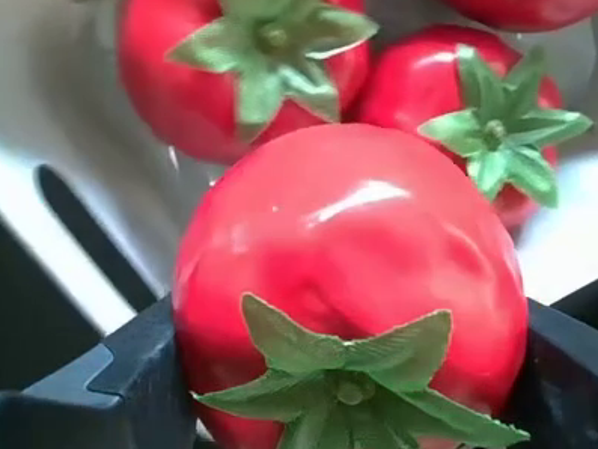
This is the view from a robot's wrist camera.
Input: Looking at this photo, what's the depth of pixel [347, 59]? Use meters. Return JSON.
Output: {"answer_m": 0.123}
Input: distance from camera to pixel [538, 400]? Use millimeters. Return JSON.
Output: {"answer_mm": 79}
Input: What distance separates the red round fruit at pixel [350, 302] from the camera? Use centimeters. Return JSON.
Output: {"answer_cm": 7.6}
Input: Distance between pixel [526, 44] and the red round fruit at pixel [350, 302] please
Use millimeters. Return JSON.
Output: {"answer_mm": 123}
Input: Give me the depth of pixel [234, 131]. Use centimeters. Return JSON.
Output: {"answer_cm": 12.3}
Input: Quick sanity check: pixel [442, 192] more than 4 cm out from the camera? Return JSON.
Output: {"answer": true}
